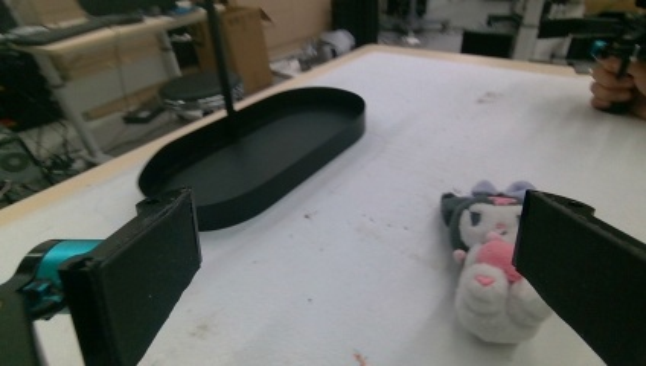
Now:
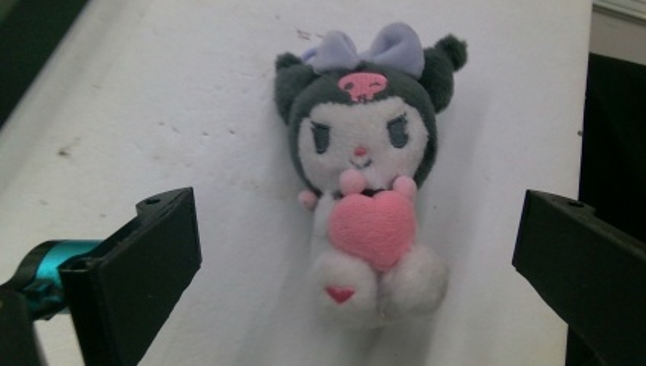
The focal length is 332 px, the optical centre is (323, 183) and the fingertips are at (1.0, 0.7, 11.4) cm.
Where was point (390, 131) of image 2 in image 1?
[518, 219]
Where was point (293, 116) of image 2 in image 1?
[454, 217]
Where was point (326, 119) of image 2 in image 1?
[480, 209]
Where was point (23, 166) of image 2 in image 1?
[285, 217]
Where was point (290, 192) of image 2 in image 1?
[440, 266]
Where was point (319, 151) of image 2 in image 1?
[473, 224]
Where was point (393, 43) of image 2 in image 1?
[520, 188]
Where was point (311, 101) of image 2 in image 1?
[470, 202]
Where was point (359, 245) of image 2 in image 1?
[498, 259]
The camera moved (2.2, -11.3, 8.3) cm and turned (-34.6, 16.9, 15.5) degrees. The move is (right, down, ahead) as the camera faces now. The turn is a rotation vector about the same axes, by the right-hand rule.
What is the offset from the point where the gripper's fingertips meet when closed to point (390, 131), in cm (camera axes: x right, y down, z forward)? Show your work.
Same point in image 1: (518, 219)
Lens distortion: small
Without the rotation = (518, 219) rotated by (34.6, -16.9, -15.5) degrees = (396, -33)
Parallax in y = -33 - 131 = -164 px
Pixels from centre = -33 - 183 = -216 px
Depth = (focal length * move down - pixels from centre * move ahead) / parallax = (332 * (-11.3) - (-216) * 8.3) / (-164) = (-3751.6 - (-1792.8)) / (-164) = -1958.8 / (-164) = 11.9 cm
Right of the camera = (x - centre x) * depth / focal length = (390 - 323) * 11.9 / 332 = 2.4 cm
Down from the camera = (y - centre y) * depth / focal length = (131 - 183) * 11.9 / 332 = -1.9 cm
Offset = (right, down, depth) - fingertips = (2.4, -1.9, 11.9) - (1.0, 0.7, 11.4) = (1.4, -2.6, 0.5) cm
If I closed now, would that point be between the fingertips? no
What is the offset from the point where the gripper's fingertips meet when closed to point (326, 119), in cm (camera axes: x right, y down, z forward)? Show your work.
Same point in image 1: (480, 209)
Lens distortion: small
Without the rotation = (480, 209) rotated by (34.6, -16.9, -15.5) degrees = (360, -37)
Parallax in y = -37 - 119 = -156 px
Pixels from centre = -37 - 183 = -220 px
Depth = (focal length * move down - pixels from centre * move ahead) / parallax = (332 * (-11.3) - (-220) * 8.3) / (-156) = (-3751.6 - (-1826)) / (-156) = -1925.6 / (-156) = 12.3 cm
Right of the camera = (x - centre x) * depth / focal length = (326 - 323) * 12.3 / 332 = 0.1 cm
Down from the camera = (y - centre y) * depth / focal length = (119 - 183) * 12.3 / 332 = -2.4 cm
Offset = (right, down, depth) - fingertips = (0.1, -2.4, 12.3) - (1.0, 0.7, 11.4) = (-0.9, -3.1, 0.9) cm
If I closed now, would that point be between the fingertips? no
